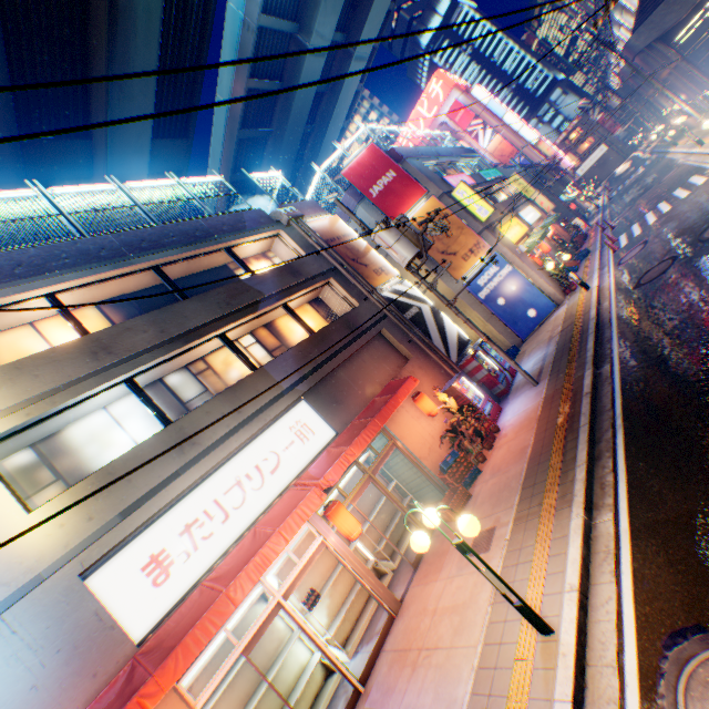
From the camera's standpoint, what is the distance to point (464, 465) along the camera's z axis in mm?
10531

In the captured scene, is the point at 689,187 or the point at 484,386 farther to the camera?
the point at 689,187

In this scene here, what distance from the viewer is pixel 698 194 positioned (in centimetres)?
1539

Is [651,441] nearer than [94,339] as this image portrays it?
Yes

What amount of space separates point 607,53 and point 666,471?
57.6 metres

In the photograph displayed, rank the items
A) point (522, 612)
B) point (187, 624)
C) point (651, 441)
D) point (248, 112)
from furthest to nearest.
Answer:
1. point (248, 112)
2. point (651, 441)
3. point (187, 624)
4. point (522, 612)

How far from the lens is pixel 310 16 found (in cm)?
2300

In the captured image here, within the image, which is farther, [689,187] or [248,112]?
[248,112]

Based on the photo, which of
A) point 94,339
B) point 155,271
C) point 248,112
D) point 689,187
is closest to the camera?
point 94,339

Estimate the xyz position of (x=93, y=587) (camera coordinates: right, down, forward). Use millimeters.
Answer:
(-4528, 4047, 6152)

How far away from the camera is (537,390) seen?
12.0 m

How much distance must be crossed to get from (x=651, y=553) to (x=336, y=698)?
22.8 ft

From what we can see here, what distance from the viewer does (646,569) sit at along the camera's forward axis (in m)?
4.68

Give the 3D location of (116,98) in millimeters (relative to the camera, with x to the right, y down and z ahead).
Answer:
(-12537, -13531, 18703)

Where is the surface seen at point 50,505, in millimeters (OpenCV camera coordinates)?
(-5438, 2704, 6340)

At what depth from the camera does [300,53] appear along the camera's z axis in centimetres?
414

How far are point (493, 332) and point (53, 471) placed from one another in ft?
60.2

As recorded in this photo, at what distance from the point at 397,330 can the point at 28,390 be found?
11.3m

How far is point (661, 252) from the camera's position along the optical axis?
13.5m

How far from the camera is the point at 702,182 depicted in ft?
53.4

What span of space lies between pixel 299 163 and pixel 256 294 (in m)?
28.1

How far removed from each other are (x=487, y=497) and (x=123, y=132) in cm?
2579

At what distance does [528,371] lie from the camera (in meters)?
14.3
